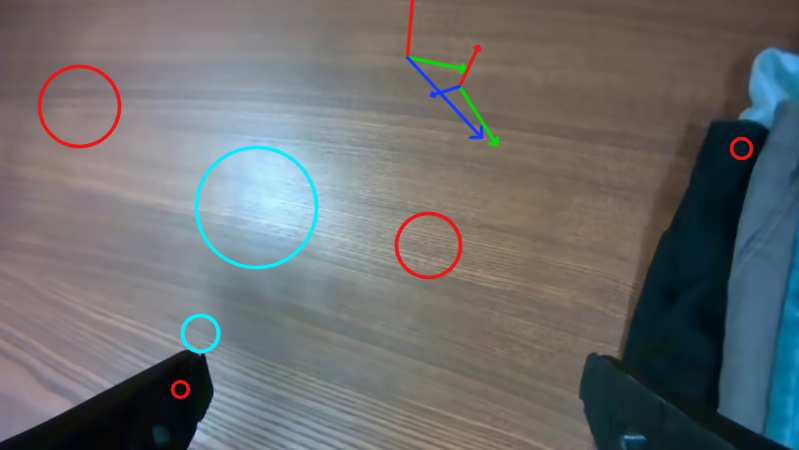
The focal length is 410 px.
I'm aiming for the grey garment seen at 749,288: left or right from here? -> Right, judging by the image.
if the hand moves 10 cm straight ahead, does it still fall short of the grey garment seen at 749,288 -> Yes.
